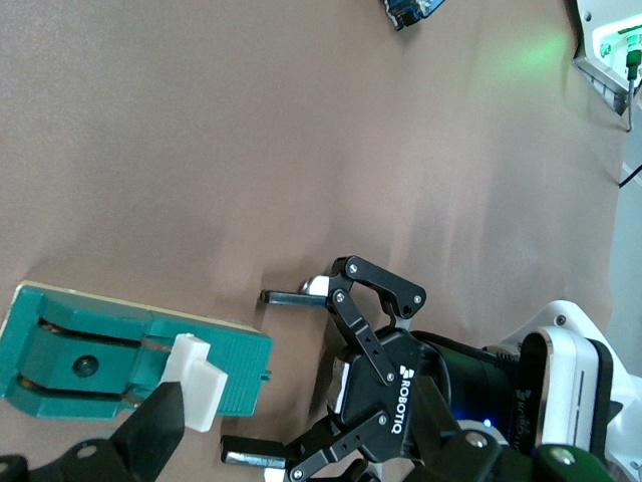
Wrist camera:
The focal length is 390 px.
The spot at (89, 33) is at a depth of 18 cm.
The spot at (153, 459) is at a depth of 12 cm.
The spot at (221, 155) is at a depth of 22 cm.
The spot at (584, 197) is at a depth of 50 cm.
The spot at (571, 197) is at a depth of 48 cm.
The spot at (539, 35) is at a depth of 42 cm.
